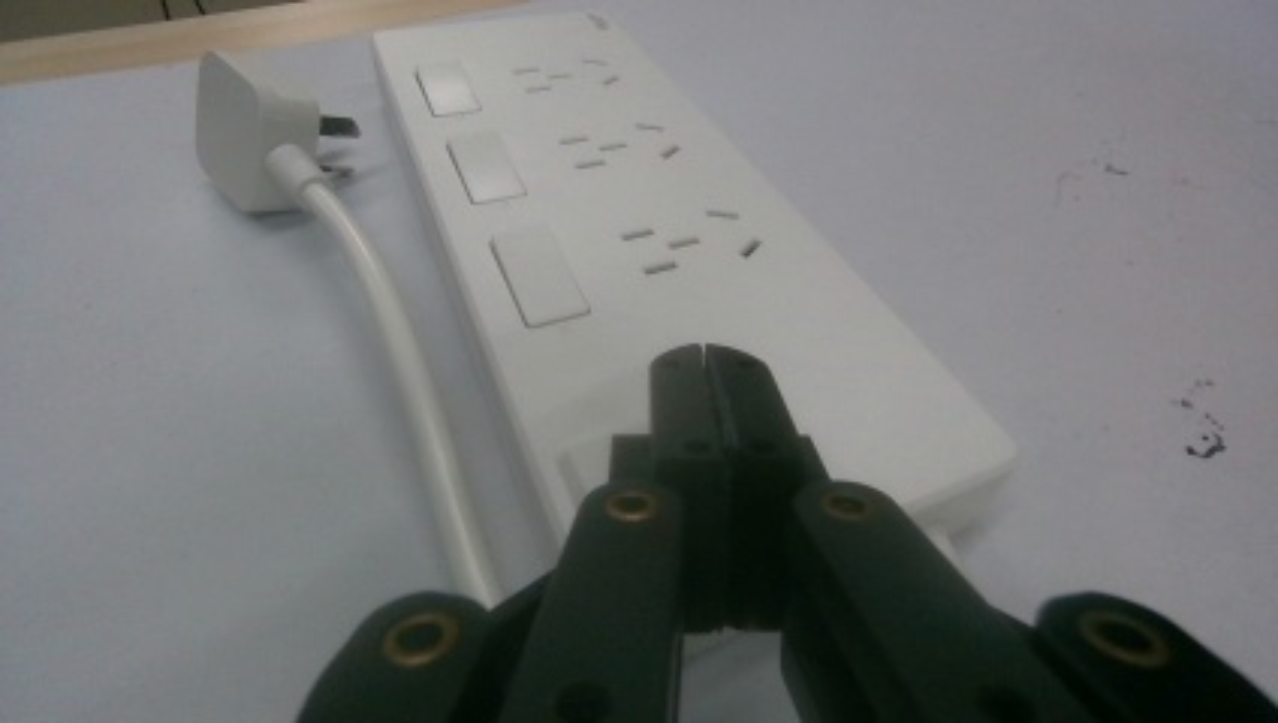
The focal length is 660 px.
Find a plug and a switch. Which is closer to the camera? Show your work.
Plug: at (260, 115), depth ≈ 16.8 cm
Switch: at (538, 278), depth ≈ 14.3 cm
Compare the depths: 14.3 < 16.8
Answer: switch
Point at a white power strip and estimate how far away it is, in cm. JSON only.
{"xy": [631, 251], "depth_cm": 15.2}
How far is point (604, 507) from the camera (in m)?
0.072
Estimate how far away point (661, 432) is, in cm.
8.3
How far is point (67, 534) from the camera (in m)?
0.125
